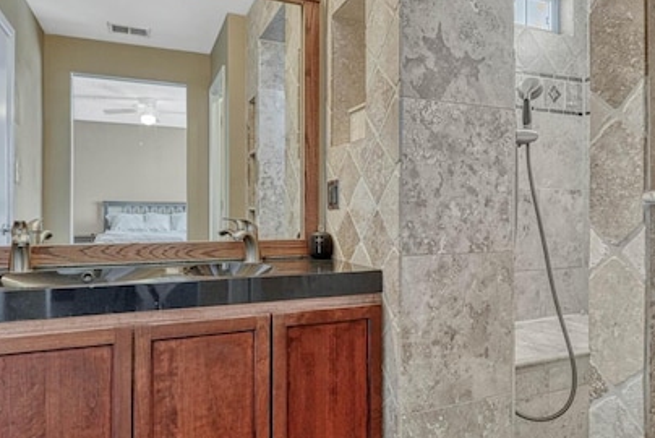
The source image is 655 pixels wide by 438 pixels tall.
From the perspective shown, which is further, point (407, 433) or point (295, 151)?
point (295, 151)

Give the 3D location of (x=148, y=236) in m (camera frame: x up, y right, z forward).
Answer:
(-0.07, -0.68, 1.88)

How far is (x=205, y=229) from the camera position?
6.46 feet

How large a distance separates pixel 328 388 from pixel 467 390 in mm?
474

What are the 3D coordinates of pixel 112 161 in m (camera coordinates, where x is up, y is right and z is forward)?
(0.22, -0.82, 1.89)

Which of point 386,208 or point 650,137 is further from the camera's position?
point 386,208

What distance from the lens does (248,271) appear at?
1799mm

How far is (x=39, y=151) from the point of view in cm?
179

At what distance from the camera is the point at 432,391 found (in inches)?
62.0

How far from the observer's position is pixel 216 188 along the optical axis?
2.00 m

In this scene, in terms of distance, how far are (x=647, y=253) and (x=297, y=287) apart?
0.89 m

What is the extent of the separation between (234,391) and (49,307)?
529mm

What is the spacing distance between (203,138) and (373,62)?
2.49ft

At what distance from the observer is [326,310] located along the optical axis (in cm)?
154

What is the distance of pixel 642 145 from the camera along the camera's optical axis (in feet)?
2.94

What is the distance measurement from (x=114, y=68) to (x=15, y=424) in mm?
1269

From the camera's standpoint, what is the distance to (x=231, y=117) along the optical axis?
2053 mm

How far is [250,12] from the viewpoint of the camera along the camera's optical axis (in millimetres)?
2058

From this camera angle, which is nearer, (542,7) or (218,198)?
(218,198)

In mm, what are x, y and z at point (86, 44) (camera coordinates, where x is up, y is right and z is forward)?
(644, -892, 1844)

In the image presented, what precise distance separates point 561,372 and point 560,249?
0.96 metres

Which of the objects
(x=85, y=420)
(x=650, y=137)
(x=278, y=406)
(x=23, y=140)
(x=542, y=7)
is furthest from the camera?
(x=542, y=7)

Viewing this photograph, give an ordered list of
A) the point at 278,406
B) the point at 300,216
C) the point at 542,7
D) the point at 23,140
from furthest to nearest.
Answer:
1. the point at 542,7
2. the point at 300,216
3. the point at 23,140
4. the point at 278,406
